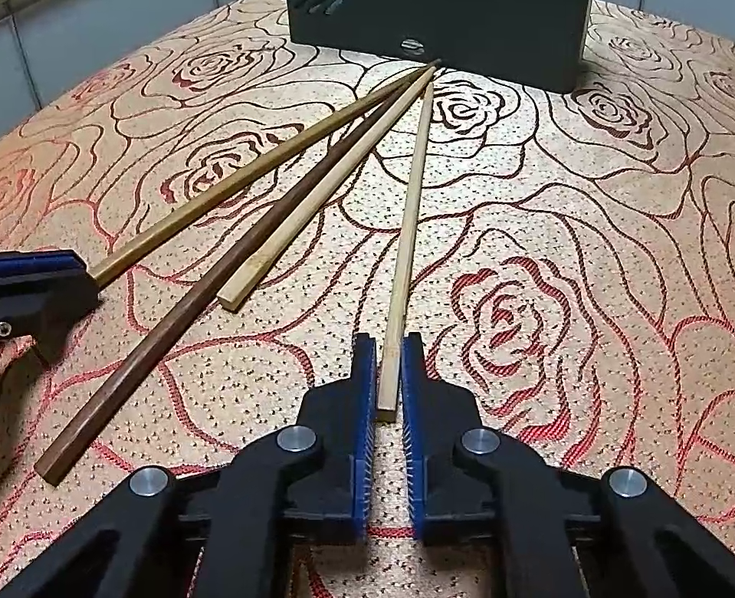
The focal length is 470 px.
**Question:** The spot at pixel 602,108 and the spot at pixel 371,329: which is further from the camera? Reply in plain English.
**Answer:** Of the spot at pixel 602,108 and the spot at pixel 371,329, the more remote from the camera is the spot at pixel 602,108.

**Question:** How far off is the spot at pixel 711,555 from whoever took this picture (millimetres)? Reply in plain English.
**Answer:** From where the picture was taken, the spot at pixel 711,555 is about 47 millimetres away.

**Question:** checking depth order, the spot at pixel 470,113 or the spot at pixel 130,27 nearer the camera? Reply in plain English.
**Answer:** When the spot at pixel 470,113 and the spot at pixel 130,27 are compared by distance to the camera, the closer is the spot at pixel 470,113.

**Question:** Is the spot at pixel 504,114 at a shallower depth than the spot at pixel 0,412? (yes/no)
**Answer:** no

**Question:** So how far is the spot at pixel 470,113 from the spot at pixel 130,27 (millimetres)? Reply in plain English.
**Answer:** A straight line from the spot at pixel 470,113 to the spot at pixel 130,27 would be 707 millimetres long.

